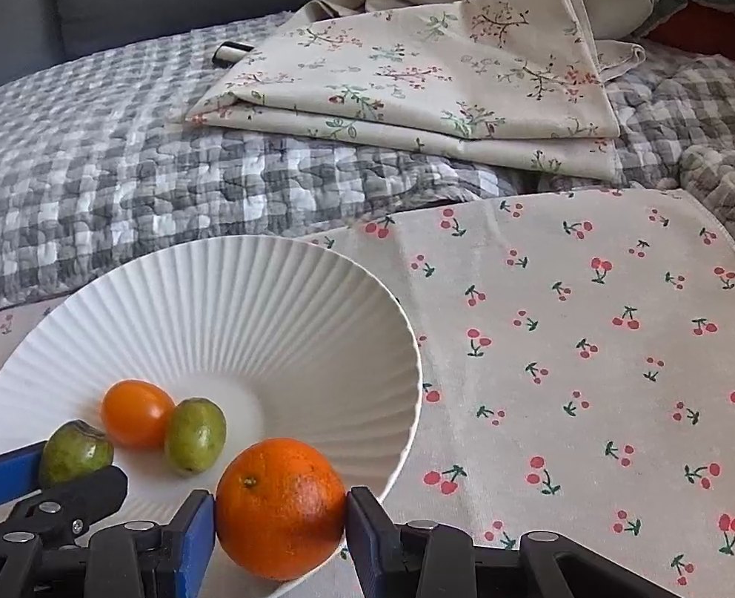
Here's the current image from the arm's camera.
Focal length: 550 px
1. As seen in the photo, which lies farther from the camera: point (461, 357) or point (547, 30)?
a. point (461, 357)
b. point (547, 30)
b
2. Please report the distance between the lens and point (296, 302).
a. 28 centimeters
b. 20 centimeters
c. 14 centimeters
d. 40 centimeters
a
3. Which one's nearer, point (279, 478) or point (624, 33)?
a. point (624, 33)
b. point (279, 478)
b
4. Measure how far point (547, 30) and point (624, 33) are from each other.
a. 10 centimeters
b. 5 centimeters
a
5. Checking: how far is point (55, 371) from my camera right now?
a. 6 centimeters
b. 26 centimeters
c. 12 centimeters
b
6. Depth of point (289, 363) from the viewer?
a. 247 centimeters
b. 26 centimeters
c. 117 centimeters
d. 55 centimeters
b
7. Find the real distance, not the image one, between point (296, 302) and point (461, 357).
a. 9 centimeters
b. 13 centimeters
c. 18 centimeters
a
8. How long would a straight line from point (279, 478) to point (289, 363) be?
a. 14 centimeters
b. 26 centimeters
a
